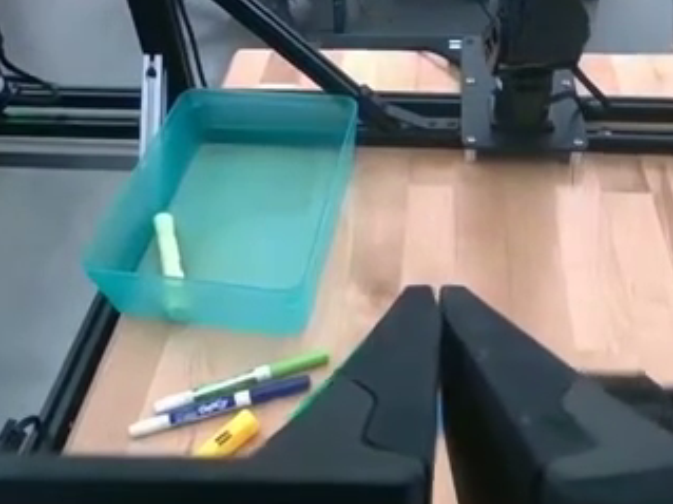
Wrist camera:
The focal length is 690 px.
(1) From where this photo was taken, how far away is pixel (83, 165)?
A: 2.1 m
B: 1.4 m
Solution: A: 2.1 m
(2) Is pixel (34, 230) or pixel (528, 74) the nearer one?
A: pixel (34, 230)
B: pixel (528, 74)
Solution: B: pixel (528, 74)
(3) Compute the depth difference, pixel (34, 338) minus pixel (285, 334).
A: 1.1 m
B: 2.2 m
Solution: A: 1.1 m
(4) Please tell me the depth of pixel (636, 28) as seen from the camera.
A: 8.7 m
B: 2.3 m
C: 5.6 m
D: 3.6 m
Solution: B: 2.3 m
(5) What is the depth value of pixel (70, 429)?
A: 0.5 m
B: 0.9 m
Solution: A: 0.5 m
